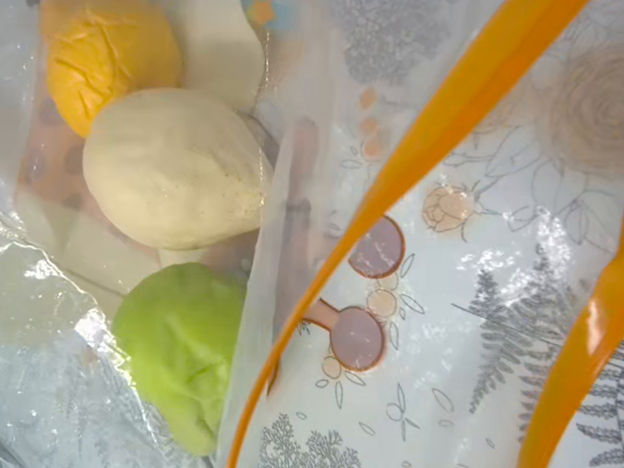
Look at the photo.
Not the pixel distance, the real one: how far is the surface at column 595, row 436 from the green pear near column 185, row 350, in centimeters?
14.1 cm

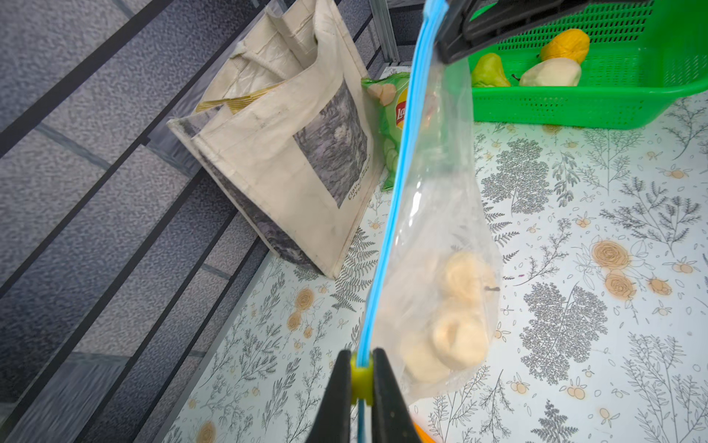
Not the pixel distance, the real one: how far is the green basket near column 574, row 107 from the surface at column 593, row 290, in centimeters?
27.8 cm

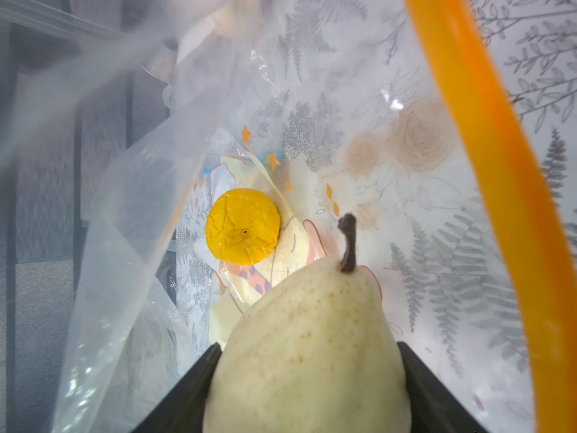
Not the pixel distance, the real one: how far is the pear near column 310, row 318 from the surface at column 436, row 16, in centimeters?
16.1 cm

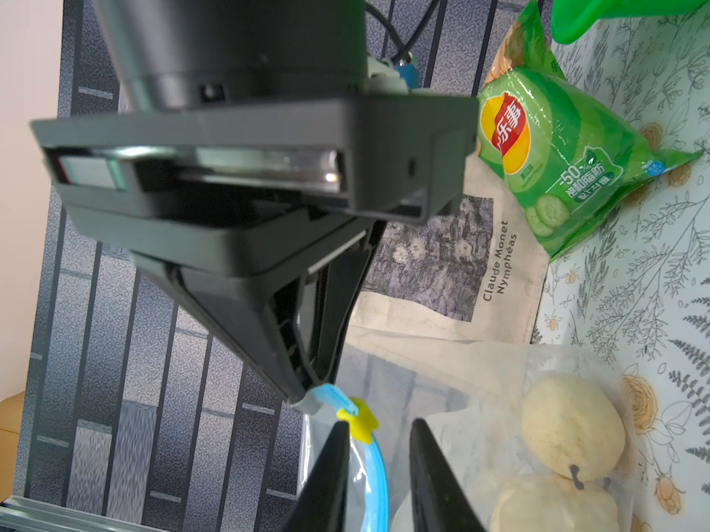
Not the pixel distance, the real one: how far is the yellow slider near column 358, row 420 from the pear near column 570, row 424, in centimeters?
21.0 cm

